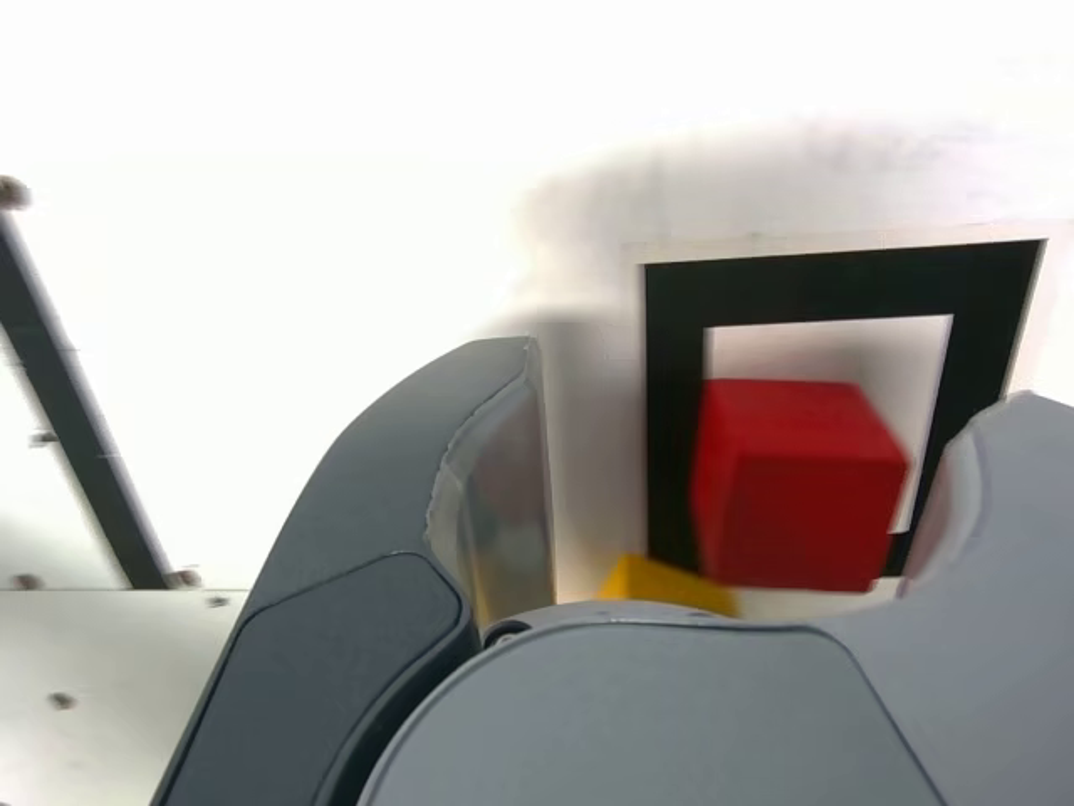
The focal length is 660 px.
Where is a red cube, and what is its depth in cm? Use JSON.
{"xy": [799, 469], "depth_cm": 14.8}
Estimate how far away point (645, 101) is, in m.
0.151
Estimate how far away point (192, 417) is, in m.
0.202
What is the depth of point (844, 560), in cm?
15.7
